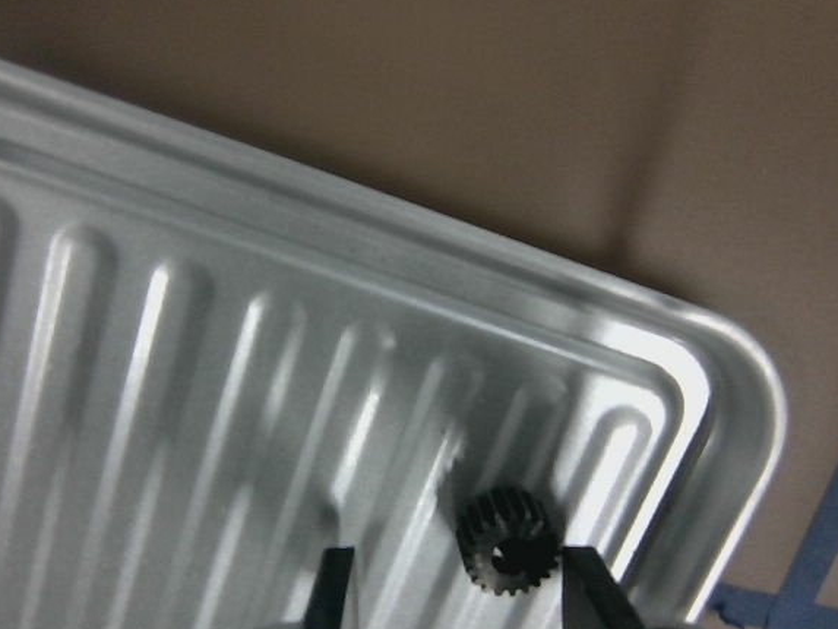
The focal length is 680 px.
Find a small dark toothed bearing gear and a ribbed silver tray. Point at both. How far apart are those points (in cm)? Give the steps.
Small dark toothed bearing gear: pixel (508, 539), depth ≈ 14.3 cm
Ribbed silver tray: pixel (224, 362), depth ≈ 14.4 cm
Gap in the image plane ≈ 7.1 cm
Depth gap = 14.4 − 14.3 = 0.1 cm
Straight-line distance = √(gap in the image plane² + depth gap²) = √(7.1² + 0.1²) = 7.1 cm
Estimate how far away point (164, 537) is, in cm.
15.4
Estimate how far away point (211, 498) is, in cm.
15.2
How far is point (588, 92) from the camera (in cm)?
13.4
